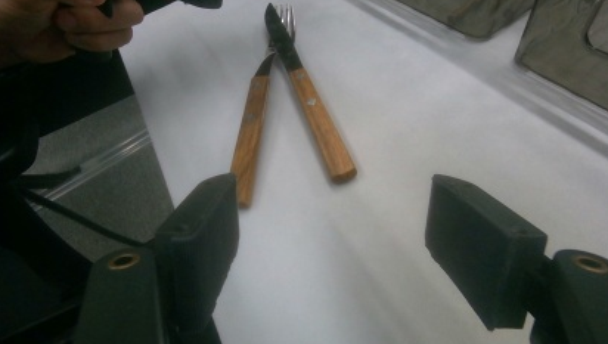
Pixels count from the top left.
Input: Compute the depth of pixel [267, 117] in camera coordinates. Answer in centimeters.
Output: Estimated at 23.5 cm.
Input: Pixel [126, 89] vs pixel [503, 34]: is the first one farther from the camera?
Output: yes
Input: Can you tell if pixel [42, 335] is more than 38 cm away from the camera?
Output: no
Input: distance from pixel [126, 89] to pixel [446, 157]? Answer in centimeters.
Output: It's about 134.2 cm.
Input: Could you estimate how far pixel [446, 157] is from the camera? Answer in centimeters.
Output: Approximately 18.7 cm.
Input: Tell me the distance from the viewpoint to pixel [289, 169]. Answer in centimeters.
Output: It's about 20.6 cm away.
